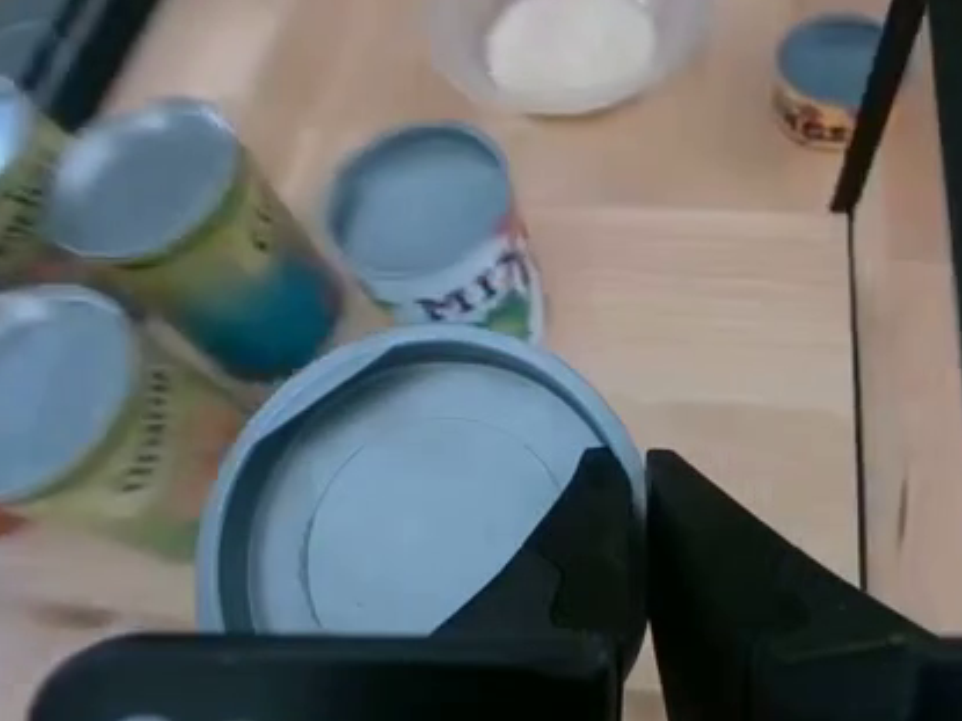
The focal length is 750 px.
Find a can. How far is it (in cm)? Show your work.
Location: (420, 209)
Edges: (351, 268), (520, 219)
Size in pixels = sqrt((520 - 351)^2 + (268 - 219)^2) = 176 px
Actual size ≈ 5.7 cm
Distance from the camera = focal length * actual size / size in pixels = 750 * 5.7 / 176 = 24.3 cm
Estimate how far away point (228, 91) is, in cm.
47.4
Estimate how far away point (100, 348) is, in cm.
22.6
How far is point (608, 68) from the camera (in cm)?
42.1
